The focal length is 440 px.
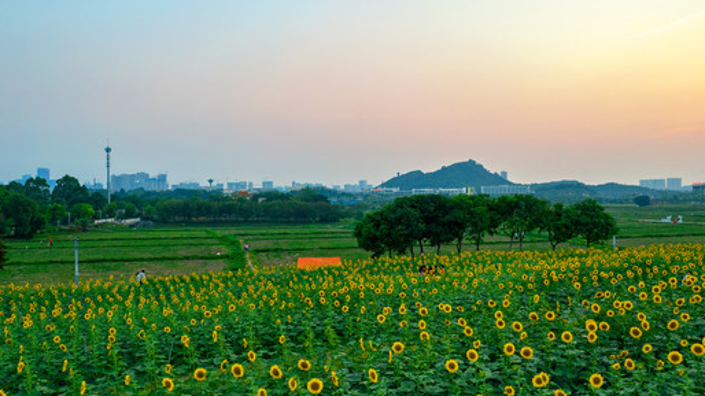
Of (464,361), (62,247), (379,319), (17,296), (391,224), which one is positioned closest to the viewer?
(464,361)

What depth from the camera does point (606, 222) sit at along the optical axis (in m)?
33.0

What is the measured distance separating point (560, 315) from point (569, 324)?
4.95 feet

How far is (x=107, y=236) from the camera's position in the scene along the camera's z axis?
66680mm

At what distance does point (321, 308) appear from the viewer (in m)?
9.94

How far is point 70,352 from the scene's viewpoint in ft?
23.8

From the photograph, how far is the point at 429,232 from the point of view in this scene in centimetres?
3229

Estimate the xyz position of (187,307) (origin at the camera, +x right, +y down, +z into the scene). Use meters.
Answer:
(-3.61, 2.42, 9.90)

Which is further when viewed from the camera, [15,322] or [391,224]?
[391,224]

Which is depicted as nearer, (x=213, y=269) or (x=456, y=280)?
(x=456, y=280)

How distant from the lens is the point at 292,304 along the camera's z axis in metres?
9.64

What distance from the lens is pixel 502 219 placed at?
36818mm

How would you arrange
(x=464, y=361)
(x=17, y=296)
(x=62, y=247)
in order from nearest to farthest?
(x=464, y=361) → (x=17, y=296) → (x=62, y=247)

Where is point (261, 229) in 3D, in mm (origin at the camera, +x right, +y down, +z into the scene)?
(-15852, 5598, 78454)

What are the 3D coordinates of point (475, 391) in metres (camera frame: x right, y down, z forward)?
(1.43, 2.25, 5.06)

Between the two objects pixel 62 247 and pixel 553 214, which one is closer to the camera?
pixel 553 214

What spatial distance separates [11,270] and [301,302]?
3760cm

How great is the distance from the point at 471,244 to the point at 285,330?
4682cm

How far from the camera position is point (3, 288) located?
1852 cm

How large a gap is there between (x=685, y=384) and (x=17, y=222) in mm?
81141

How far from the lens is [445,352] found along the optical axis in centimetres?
625

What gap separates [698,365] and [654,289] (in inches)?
131

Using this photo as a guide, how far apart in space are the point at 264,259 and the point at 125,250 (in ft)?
62.1
